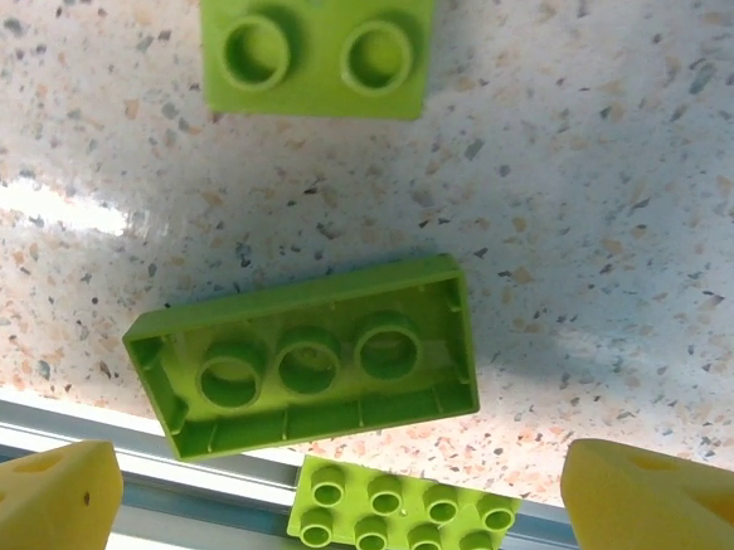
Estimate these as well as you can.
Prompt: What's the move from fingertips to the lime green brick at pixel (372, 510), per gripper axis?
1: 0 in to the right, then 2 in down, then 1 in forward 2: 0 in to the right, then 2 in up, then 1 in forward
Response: 1: 0 in to the right, then 2 in down, then 1 in forward

